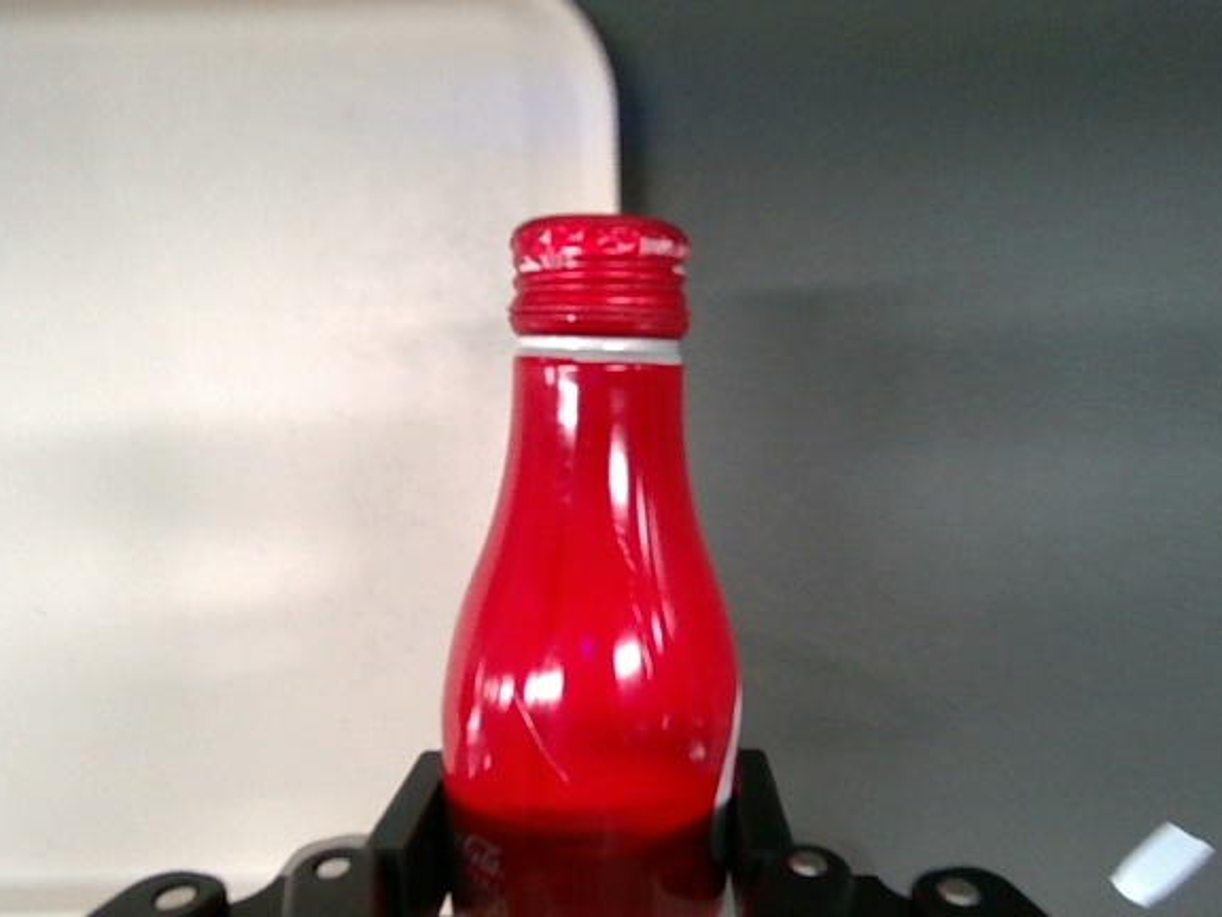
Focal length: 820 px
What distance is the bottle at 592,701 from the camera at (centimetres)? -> 12 cm
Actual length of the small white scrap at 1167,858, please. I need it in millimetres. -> 29 mm
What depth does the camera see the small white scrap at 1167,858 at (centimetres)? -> 27 cm
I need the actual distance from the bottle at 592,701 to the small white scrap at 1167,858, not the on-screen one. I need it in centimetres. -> 25 cm
